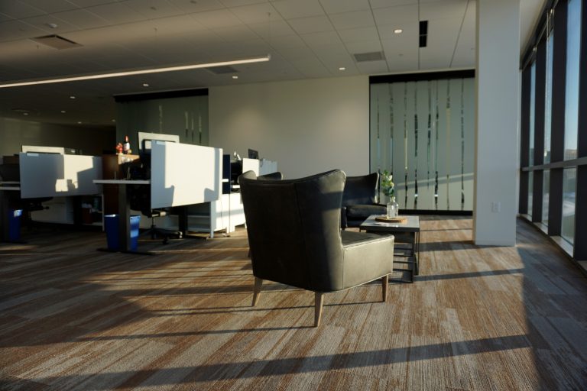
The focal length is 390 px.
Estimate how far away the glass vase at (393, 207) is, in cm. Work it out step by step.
Edges: (392, 196), (392, 218)
Actual span ~ 22.3 cm
Span in pixels = 218 - 196 = 22 px
Distance = focal length * actual span / span in pixels = 390 * 22.3 / 22 = 395.3 cm
